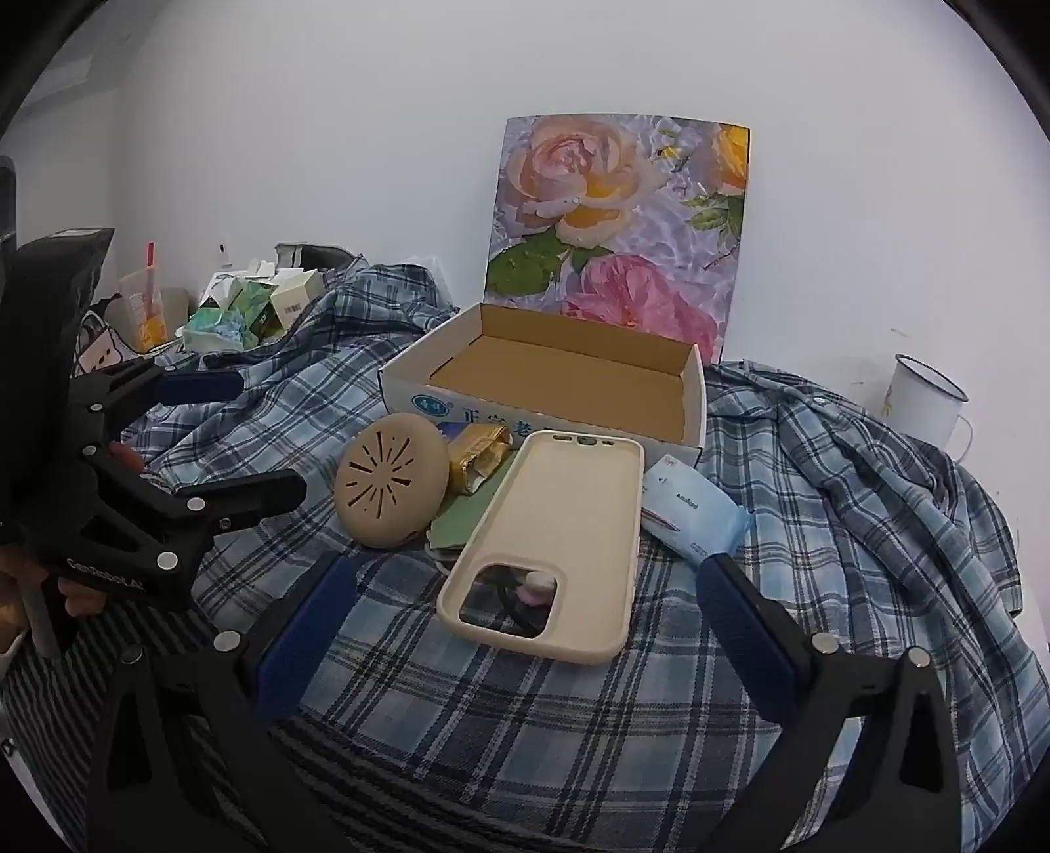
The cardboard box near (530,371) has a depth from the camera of 15 inches.
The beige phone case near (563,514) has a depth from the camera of 8 inches.
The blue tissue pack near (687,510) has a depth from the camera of 8 inches.
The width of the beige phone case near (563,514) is 3 inches.
